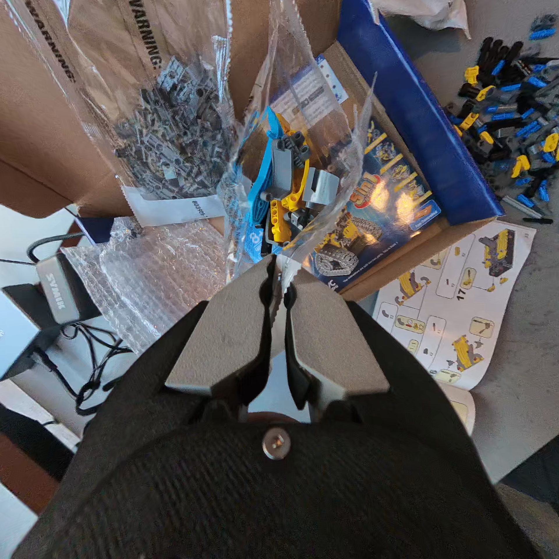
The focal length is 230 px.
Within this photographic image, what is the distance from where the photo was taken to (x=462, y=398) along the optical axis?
0.829 feet

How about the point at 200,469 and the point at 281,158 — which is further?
the point at 281,158

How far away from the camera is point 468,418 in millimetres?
245

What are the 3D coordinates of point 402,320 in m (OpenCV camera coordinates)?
(0.133, 0.045, 0.254)

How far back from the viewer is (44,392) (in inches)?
13.49

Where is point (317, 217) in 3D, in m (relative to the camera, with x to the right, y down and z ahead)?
(0.024, -0.040, 0.152)

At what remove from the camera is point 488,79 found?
21.9cm

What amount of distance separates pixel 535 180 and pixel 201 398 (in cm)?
33.6

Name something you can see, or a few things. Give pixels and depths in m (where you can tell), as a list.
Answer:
- open cardboard kit box [417, 121]: 0.205 m
- clear plastic bag [290, 181]

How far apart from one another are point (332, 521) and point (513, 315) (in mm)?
317

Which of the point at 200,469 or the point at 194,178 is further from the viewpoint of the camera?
the point at 194,178

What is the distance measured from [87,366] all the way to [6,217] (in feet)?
0.754

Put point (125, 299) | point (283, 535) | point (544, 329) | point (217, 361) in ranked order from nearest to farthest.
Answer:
1. point (283, 535)
2. point (217, 361)
3. point (125, 299)
4. point (544, 329)

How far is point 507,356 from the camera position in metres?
0.254

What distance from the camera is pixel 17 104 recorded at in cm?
17.7

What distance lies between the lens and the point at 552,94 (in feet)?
0.699

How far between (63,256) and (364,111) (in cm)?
31.1

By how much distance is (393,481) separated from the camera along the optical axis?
45 mm
